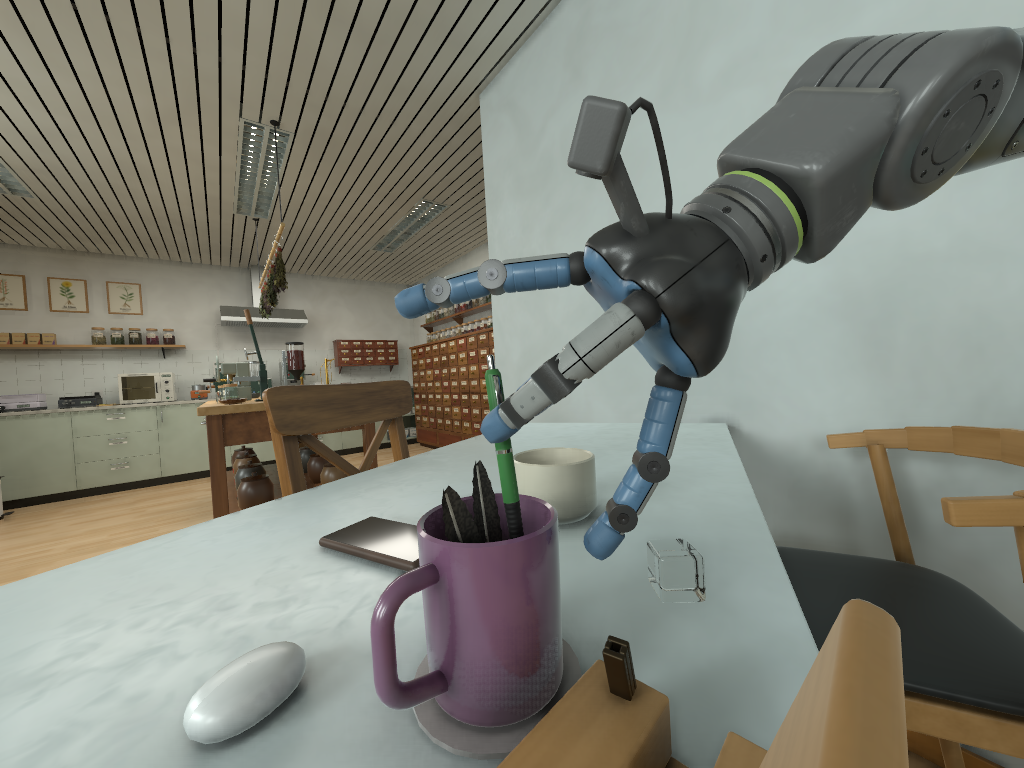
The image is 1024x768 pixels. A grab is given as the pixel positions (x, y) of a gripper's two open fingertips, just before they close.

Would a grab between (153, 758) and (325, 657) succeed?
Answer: Yes

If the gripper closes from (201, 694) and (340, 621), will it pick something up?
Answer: No

